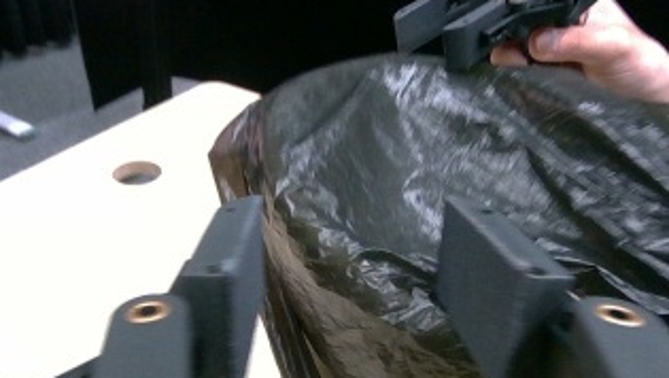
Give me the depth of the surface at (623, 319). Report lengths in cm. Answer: Looks like 6.7 centimeters.
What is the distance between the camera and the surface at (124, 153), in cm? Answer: Its depth is about 49.2 centimeters.
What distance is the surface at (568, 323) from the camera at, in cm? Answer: Estimated at 7.2 centimeters.
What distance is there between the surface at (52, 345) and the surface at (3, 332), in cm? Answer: Around 3.6 centimeters, point to point.
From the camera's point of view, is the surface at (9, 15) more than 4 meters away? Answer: no
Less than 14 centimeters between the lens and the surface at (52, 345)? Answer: no
